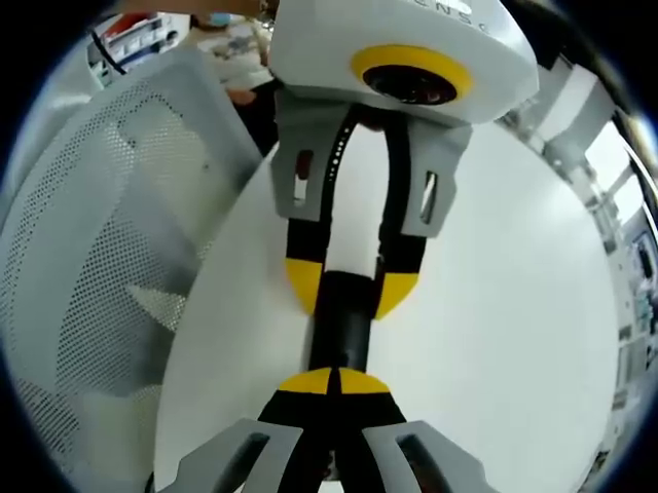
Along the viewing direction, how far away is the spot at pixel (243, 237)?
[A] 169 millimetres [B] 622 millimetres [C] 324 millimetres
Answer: A
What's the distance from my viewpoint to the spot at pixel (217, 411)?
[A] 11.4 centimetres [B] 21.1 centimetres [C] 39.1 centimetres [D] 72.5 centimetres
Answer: A
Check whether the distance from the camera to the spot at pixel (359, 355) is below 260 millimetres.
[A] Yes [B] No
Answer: A
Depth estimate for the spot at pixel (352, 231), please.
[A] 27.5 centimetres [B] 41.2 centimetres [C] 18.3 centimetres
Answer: C
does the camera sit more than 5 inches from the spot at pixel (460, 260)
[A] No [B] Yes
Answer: B
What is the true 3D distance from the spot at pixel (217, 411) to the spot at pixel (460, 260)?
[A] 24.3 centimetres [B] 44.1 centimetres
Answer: A
